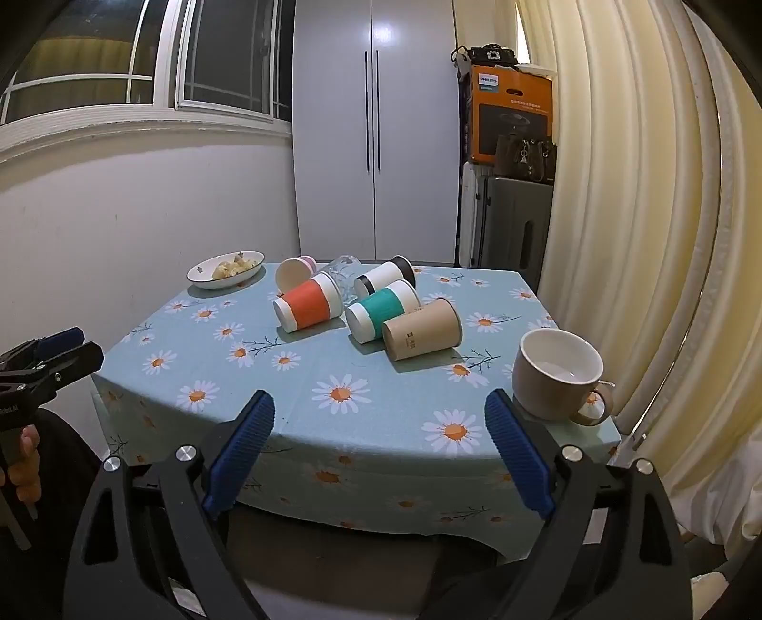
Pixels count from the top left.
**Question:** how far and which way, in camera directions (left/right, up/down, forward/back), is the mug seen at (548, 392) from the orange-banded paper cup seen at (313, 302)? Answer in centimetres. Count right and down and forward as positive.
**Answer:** 25.7, 9.3, -18.6

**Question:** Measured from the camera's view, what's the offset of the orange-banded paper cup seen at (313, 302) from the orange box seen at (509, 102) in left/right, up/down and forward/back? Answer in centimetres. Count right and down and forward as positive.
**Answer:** -73.3, 101.8, -60.3

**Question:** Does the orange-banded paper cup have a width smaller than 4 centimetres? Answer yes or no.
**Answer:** No.

